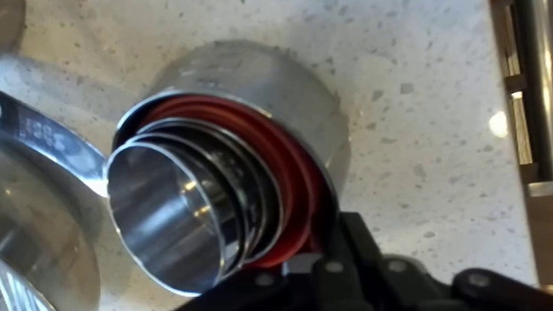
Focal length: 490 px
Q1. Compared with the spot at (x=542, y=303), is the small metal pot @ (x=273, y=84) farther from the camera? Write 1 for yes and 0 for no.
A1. 1

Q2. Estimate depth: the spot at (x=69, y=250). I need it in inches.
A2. Close to 9.0in.

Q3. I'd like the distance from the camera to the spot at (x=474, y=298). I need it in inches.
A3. Somewhere near 4.5in.

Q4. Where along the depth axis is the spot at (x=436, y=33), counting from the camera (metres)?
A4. Estimated at 0.164m.

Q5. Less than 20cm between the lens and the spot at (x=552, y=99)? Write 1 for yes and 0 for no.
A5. 0

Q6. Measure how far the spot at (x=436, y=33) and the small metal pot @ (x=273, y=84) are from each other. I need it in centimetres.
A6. Straight line: 5.4cm.

